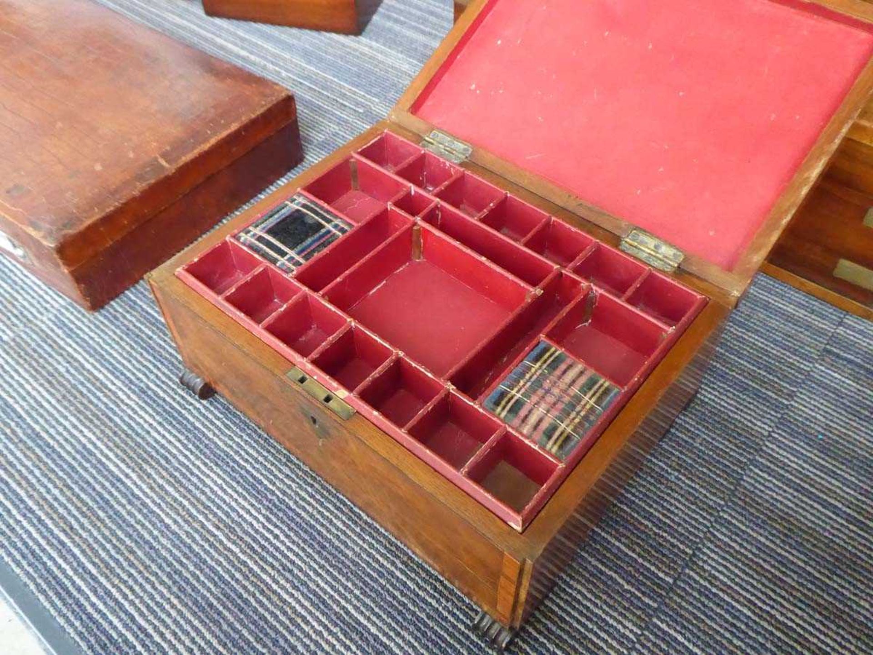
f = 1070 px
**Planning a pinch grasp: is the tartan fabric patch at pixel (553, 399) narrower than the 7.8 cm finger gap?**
yes

